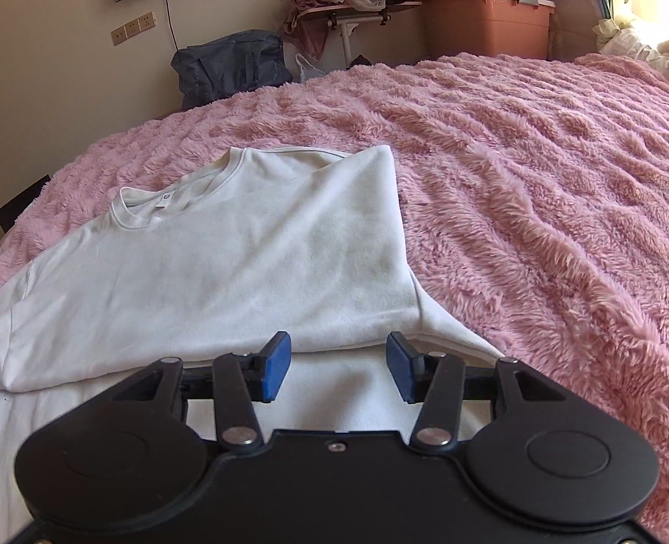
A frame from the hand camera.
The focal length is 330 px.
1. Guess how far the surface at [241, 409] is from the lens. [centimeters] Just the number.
7
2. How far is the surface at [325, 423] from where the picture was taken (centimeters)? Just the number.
15
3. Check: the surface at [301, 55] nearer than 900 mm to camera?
No.
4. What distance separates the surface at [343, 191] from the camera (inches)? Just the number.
11
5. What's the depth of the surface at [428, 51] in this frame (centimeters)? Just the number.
133
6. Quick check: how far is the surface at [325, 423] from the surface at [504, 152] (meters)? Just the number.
0.32
